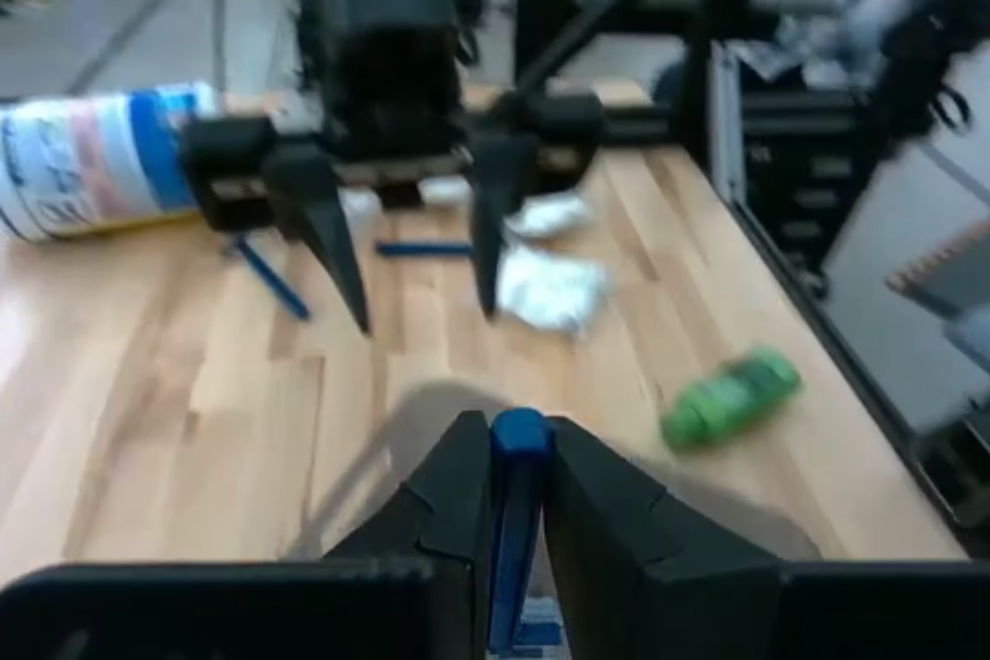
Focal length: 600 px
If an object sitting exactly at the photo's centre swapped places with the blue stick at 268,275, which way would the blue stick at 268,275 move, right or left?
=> Right.
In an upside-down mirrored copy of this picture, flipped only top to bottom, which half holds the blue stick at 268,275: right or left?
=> Left.
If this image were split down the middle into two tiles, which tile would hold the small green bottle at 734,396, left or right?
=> Right.
